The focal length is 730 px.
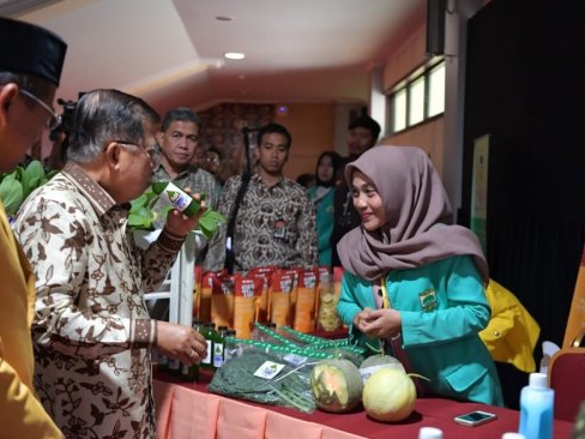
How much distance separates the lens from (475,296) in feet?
6.86

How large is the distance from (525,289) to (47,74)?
3.06 m

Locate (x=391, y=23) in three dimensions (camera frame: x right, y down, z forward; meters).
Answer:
(0.91, -1.80, 6.77)

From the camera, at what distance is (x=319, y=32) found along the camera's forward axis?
7079 mm

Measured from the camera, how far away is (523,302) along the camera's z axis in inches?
151

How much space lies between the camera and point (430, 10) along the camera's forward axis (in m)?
5.29

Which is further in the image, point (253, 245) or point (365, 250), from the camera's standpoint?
point (253, 245)

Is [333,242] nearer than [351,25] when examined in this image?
Yes

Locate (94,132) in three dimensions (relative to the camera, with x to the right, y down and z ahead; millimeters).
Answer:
(-475, -208, 1752)

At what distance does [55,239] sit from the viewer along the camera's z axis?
1593 millimetres

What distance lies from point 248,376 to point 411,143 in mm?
5694

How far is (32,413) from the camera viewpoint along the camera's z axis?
117 cm

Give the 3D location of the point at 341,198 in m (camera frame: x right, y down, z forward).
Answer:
(0.31, -0.13, 4.69)

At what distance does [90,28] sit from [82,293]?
17.5 ft

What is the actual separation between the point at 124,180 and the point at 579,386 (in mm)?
1328

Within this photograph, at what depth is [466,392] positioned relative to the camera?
211 cm

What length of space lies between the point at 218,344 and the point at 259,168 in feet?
5.68

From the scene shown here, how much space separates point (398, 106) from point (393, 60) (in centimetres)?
60

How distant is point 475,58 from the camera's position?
4955 millimetres

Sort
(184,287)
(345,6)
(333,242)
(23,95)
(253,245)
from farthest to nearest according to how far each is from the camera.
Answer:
(345,6), (333,242), (253,245), (184,287), (23,95)

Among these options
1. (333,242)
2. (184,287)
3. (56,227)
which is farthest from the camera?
(333,242)

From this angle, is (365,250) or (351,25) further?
(351,25)

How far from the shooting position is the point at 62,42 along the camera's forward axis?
4.45 feet
